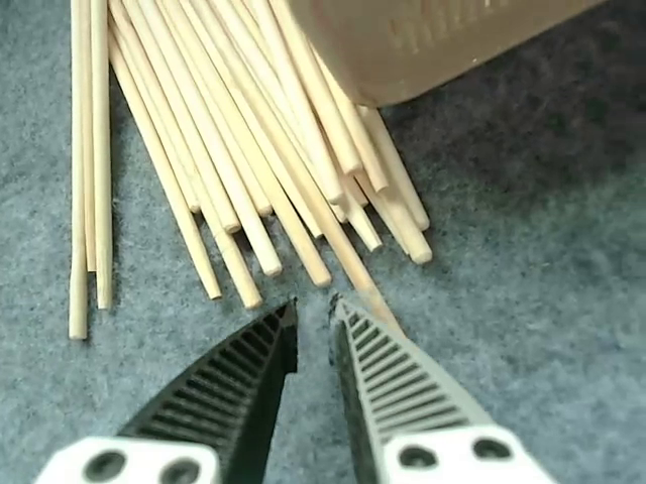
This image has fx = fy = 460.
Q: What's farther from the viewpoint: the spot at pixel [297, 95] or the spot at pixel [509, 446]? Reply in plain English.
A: The spot at pixel [297, 95] is further.
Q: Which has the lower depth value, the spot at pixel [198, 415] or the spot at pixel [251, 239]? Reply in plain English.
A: The spot at pixel [198, 415] is closer to the camera.
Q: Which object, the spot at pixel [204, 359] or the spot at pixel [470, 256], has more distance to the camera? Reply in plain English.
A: The spot at pixel [470, 256] lies farther out.
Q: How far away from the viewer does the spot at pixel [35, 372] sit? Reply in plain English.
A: That's 162 mm.
